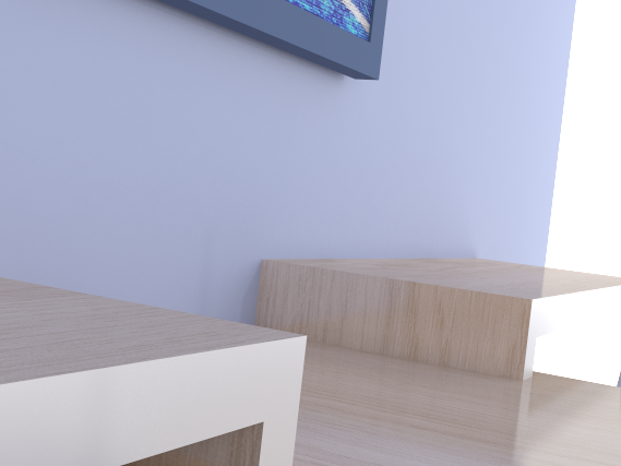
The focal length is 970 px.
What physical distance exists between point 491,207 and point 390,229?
0.80 metres

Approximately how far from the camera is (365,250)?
2.09 metres

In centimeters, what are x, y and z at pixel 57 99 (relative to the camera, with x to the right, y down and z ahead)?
(-31, -16, 115)

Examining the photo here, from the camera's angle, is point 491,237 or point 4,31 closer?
point 4,31

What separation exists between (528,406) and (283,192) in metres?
0.62

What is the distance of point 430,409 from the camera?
1.17 meters

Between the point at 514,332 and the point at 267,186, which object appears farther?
the point at 267,186

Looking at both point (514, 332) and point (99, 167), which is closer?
point (99, 167)

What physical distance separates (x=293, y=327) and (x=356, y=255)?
44cm

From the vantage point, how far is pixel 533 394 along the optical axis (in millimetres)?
1370

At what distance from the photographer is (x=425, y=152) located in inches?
92.6

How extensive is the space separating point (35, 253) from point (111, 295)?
0.17 metres

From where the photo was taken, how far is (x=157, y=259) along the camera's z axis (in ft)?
4.56

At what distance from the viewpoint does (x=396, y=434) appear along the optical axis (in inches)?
40.0

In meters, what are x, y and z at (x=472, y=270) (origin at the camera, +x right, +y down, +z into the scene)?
(0.35, 0.08, 2.13)

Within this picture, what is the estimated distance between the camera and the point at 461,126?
2574mm

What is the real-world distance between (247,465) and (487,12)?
2.14 meters

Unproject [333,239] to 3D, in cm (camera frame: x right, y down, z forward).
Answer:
(4, 1, 193)

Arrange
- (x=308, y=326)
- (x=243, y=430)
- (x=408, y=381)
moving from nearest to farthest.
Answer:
(x=243, y=430), (x=408, y=381), (x=308, y=326)

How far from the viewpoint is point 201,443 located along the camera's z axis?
76 cm

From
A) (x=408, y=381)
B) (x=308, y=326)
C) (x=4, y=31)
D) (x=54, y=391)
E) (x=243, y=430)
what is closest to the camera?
(x=54, y=391)

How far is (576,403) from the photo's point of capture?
52.9 inches

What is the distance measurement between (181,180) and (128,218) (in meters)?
0.14
